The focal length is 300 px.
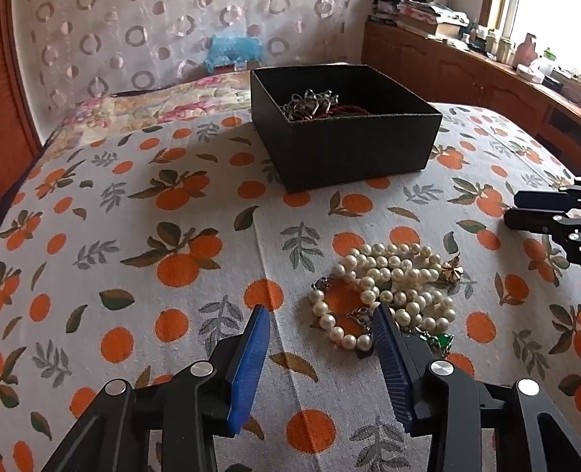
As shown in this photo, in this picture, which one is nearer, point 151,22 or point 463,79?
point 463,79

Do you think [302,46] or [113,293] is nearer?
[113,293]

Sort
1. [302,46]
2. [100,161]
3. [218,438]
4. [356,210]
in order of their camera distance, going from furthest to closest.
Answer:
1. [302,46]
2. [100,161]
3. [356,210]
4. [218,438]

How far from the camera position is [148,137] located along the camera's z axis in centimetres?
27.6

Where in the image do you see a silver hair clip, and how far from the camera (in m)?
[306, 102], 0.267 m

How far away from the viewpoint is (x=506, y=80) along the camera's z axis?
0.965 meters

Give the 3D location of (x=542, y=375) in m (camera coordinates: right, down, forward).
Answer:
(0.145, 0.083, 0.113)

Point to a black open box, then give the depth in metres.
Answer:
[347,136], 0.189 metres

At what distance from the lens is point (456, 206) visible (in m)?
0.210

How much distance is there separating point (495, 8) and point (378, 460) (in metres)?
2.227

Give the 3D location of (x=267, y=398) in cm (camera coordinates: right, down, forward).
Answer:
(-1.2, 7.3, 12.0)

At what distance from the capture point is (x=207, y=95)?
1.102 meters

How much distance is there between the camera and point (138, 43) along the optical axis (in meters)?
1.434

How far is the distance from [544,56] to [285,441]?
5.996 ft

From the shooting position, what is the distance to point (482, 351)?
0.425ft

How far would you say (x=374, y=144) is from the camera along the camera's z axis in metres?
0.201

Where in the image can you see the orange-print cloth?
(129, 223)

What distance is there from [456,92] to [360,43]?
38.98 inches

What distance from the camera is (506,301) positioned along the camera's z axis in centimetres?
15.0

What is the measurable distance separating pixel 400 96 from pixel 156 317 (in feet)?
0.853
